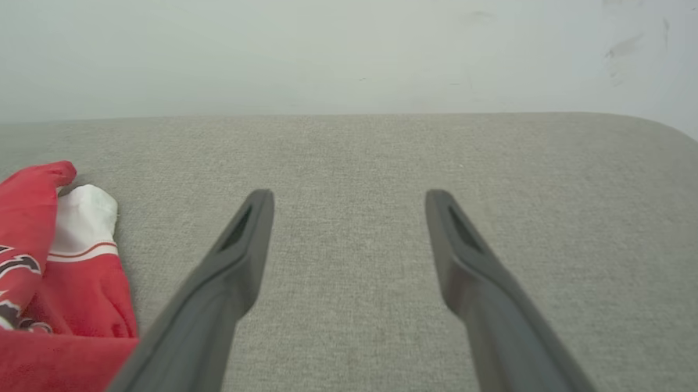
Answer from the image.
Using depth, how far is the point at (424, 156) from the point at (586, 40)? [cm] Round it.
roughly 36 cm

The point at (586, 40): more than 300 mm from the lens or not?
yes

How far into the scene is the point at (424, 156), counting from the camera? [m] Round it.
I'd estimate 0.34 m.

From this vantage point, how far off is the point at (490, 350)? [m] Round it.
0.07 m or so.

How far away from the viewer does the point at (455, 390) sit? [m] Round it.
Its depth is about 0.18 m.

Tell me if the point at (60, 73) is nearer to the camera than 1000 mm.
yes

